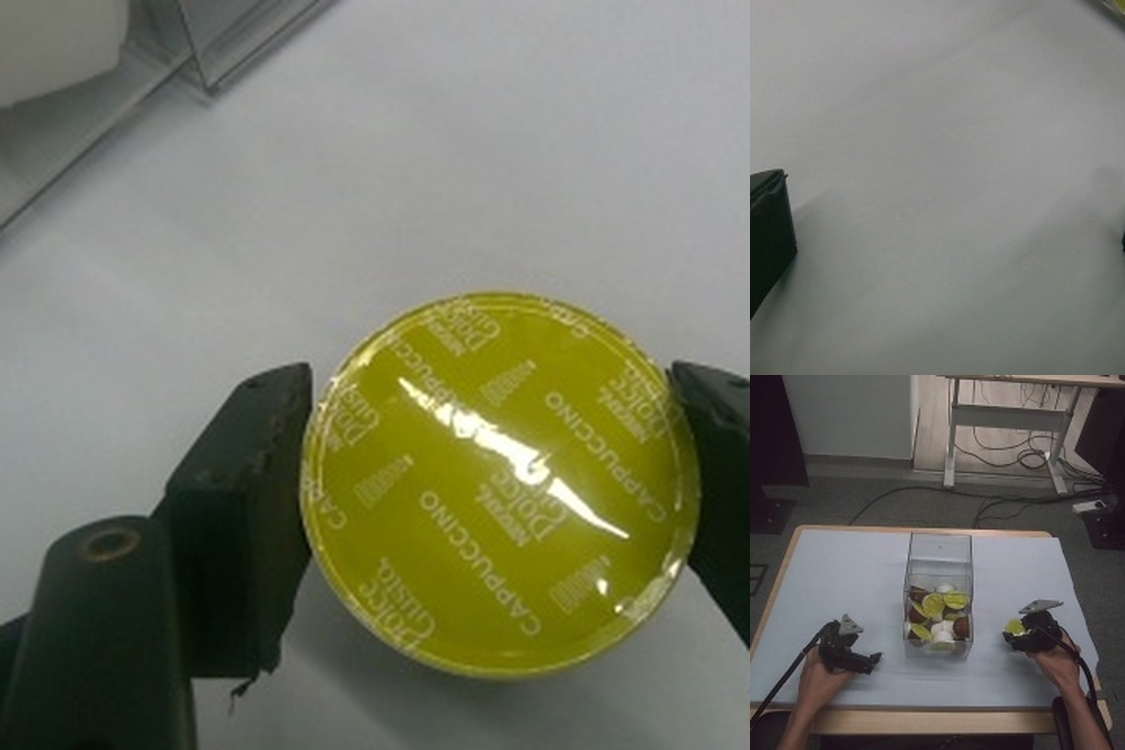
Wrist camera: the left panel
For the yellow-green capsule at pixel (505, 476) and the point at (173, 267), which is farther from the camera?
The point at (173, 267) lies farther out.

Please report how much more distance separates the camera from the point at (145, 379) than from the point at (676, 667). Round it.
Something like 2 cm.

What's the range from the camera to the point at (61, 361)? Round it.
Depth: 14 cm.

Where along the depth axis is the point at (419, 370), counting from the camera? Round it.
9 cm or so.

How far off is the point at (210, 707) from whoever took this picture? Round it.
That's 11 cm.

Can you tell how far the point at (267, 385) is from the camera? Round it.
It's roughly 9 cm from the lens.

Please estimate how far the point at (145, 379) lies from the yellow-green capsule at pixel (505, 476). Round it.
About 8 cm, straight-line.

